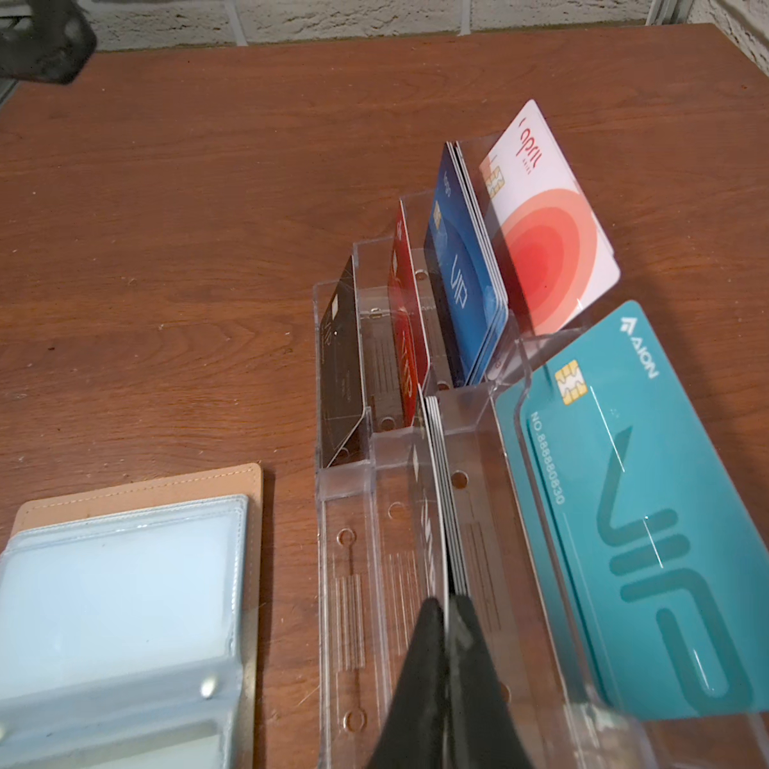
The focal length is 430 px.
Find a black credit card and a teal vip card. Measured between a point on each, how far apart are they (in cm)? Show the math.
Black credit card: pixel (336, 332), depth ≈ 21.9 cm
Teal vip card: pixel (690, 626), depth ≈ 9.0 cm
Gap across the image ≈ 12.7 cm
Depth gap = 21.9 - 9.0 = 12.9 cm
Total distance = √(gap across the image² + depth gap²) = √(12.7² + 12.9²) = 18.1 cm
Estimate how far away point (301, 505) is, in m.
0.200
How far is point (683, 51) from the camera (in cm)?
45.0
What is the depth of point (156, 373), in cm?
23.8
